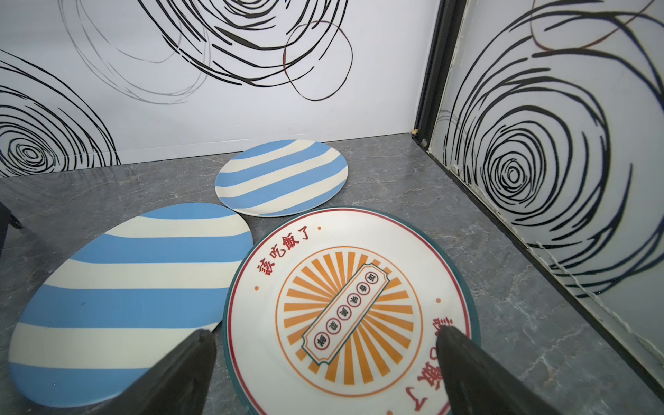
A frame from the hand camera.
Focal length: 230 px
A straight line from pixel column 94, row 161 to the sunburst plate at column 344, row 305 would be 22.4 in long.
The estimated depth of the sunburst plate at column 344, row 305 from the camera is 8.2 in.
Measured from the camera, the closer of pixel column 340, row 136 and pixel column 108, row 313 is pixel column 108, row 313.
Looking at pixel column 94, row 161 and pixel column 127, row 342, what sits nearer the lens is pixel column 127, row 342.
